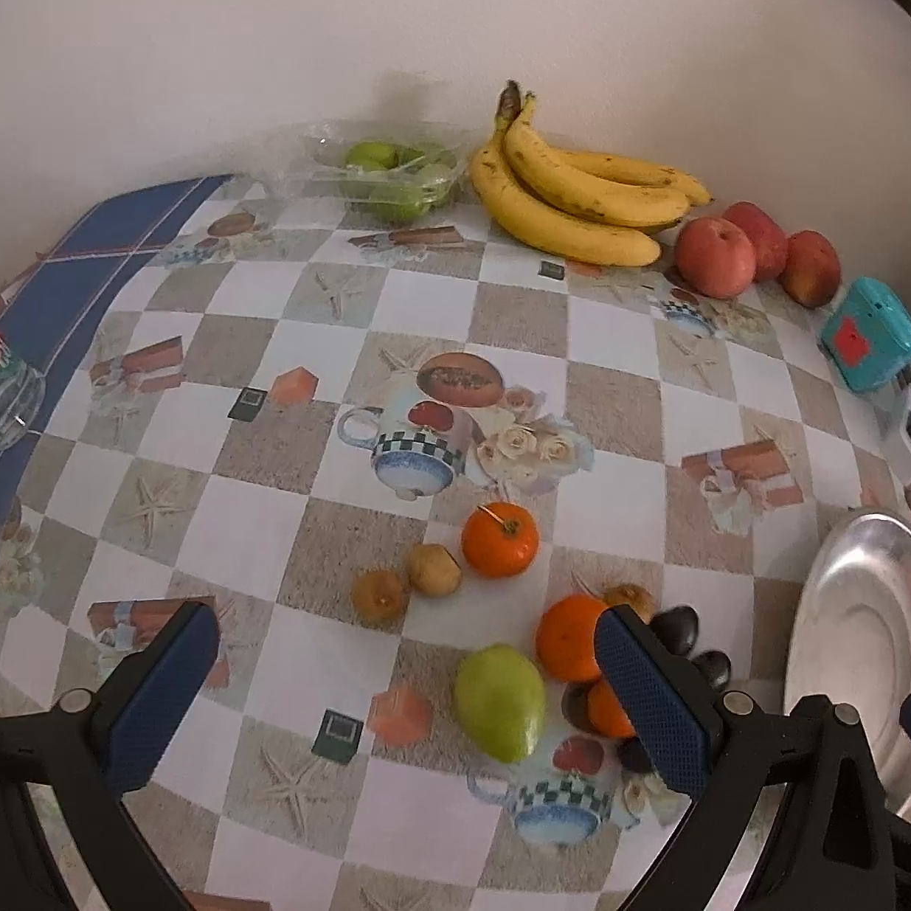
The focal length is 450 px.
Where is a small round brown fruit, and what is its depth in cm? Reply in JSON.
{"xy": [380, 599], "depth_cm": 19.8}
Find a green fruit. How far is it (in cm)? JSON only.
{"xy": [499, 693], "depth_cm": 16.5}
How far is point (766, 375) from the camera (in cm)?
26.1
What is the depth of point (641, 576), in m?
0.213
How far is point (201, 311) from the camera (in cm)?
31.5
